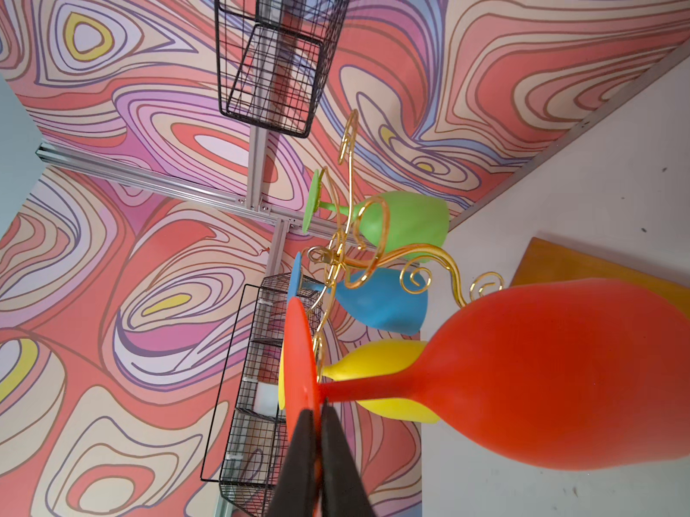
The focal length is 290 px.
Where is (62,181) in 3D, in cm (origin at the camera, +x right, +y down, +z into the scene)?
(-66.1, -17.0, 60.5)

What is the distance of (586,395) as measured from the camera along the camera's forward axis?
0.118 m

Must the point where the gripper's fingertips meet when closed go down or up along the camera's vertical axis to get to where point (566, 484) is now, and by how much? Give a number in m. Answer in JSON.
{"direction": "down", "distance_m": 0.192}

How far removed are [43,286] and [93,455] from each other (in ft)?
1.082

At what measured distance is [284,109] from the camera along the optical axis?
49.9 centimetres

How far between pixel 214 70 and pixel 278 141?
156mm

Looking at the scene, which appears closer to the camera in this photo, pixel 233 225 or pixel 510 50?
pixel 510 50

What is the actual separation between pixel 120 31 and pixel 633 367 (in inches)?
25.40

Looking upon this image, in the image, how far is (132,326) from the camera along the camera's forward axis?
1.834ft

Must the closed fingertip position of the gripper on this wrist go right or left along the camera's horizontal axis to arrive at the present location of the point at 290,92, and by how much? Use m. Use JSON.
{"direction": "left", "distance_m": 0.082}

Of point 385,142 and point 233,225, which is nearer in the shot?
point 385,142

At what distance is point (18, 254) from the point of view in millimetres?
529

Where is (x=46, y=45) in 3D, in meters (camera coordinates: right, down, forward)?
(-0.493, -0.332, 0.423)

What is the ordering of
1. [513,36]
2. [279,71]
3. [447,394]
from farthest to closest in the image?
1. [279,71]
2. [513,36]
3. [447,394]

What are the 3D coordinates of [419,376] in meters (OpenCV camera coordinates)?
(0.031, 0.048, 0.130)

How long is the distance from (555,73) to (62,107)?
0.851m

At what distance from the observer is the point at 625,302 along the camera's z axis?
142 millimetres

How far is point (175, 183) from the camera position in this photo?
668 mm

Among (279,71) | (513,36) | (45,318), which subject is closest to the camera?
(513,36)

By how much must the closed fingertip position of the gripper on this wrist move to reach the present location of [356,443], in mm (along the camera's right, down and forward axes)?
(34, 326, 542)

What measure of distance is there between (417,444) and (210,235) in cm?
66.3

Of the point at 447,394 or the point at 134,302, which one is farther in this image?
the point at 134,302

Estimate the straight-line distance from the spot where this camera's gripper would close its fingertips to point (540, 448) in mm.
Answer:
91

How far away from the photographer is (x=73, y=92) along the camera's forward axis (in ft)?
1.618

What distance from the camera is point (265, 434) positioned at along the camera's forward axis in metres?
0.567

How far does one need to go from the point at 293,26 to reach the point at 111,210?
1.853 feet

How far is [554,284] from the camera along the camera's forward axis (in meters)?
0.154
